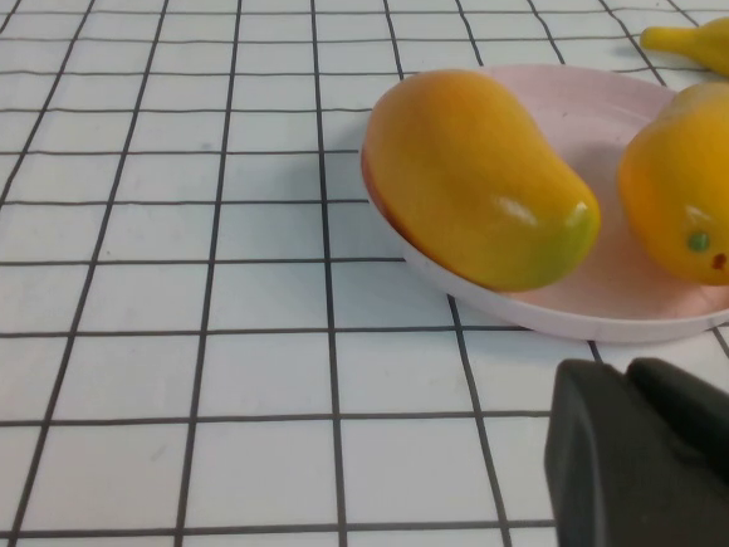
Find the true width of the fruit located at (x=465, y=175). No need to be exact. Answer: 62 mm
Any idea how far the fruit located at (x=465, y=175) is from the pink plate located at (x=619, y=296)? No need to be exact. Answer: 85 mm
